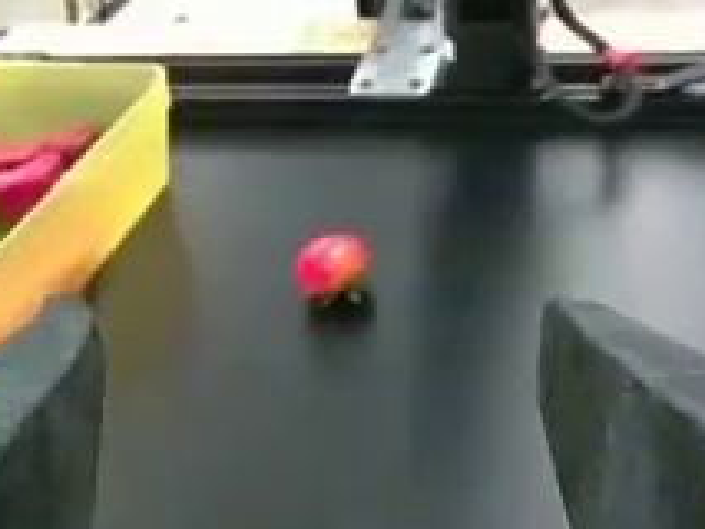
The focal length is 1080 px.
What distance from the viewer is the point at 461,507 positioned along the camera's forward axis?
0.401 metres

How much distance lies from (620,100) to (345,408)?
0.282 meters

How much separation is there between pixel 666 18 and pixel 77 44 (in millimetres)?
428

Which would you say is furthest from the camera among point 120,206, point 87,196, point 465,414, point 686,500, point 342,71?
point 342,71

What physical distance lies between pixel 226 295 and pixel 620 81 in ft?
0.890

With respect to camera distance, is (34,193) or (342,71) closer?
(34,193)

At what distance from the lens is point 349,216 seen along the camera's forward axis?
1.871 ft

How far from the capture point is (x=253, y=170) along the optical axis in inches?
24.40

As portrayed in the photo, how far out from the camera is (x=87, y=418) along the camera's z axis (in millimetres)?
96

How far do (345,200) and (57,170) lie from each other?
16.1 centimetres

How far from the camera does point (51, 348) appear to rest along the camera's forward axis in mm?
91

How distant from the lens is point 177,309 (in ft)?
1.684

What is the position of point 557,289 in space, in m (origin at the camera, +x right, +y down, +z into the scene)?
(0.091, 0.010, 0.505)

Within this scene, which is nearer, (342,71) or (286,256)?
(286,256)

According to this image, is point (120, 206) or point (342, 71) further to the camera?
point (342, 71)

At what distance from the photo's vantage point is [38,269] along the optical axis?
48.2 centimetres

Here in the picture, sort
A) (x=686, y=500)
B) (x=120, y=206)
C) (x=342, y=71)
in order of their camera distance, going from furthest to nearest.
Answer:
(x=342, y=71) > (x=120, y=206) > (x=686, y=500)

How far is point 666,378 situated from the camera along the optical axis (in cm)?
8.8

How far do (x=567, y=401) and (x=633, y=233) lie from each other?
44.9 cm

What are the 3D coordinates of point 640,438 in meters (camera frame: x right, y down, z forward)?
(0.022, 0.013, 0.089)

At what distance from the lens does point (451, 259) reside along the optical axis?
528 millimetres

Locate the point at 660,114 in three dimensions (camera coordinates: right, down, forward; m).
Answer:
(0.173, -0.087, 0.627)

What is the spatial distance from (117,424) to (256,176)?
207 mm
